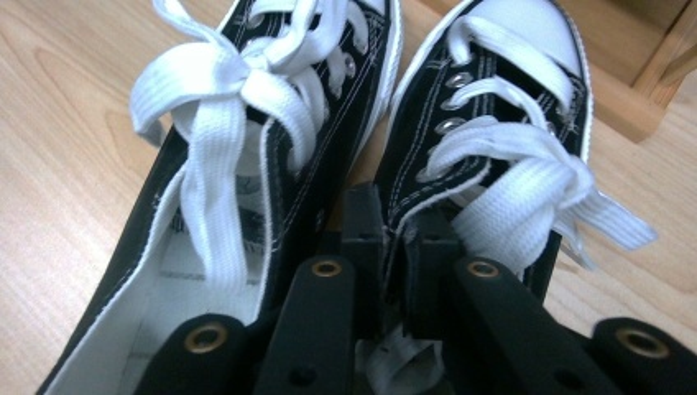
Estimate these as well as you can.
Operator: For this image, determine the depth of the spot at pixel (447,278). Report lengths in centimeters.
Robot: 7.4
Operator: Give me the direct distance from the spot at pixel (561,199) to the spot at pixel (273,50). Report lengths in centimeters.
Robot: 7.9
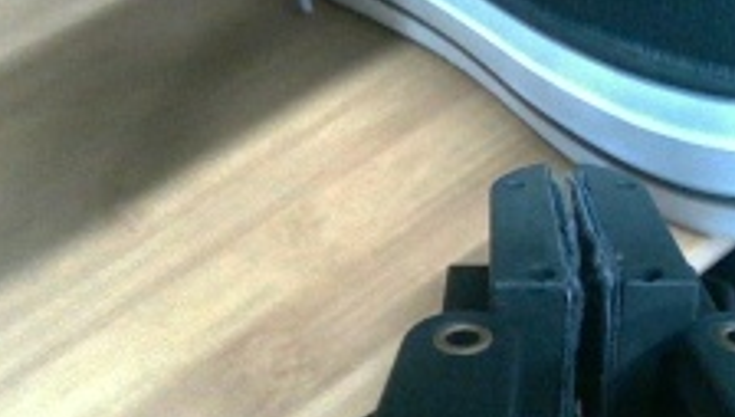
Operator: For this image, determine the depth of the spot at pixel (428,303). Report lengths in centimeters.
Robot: 12.6
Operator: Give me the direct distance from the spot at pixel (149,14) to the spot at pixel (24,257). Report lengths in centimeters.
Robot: 7.8
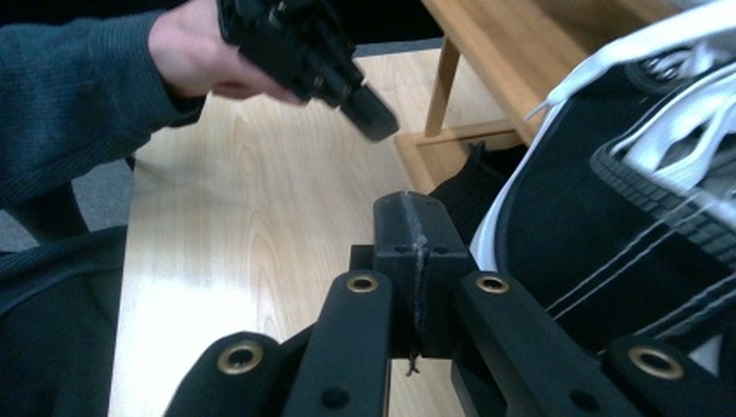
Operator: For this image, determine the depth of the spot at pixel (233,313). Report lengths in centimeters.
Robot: 33.3
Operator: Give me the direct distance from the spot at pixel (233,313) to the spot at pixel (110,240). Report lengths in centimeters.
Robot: 17.7
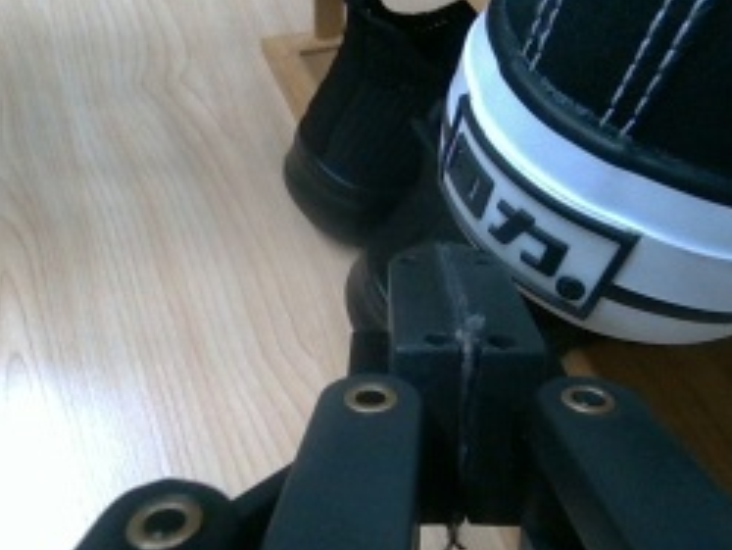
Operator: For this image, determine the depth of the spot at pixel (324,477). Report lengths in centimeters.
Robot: 6.2
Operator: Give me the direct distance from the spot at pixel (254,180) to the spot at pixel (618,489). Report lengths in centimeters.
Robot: 33.3
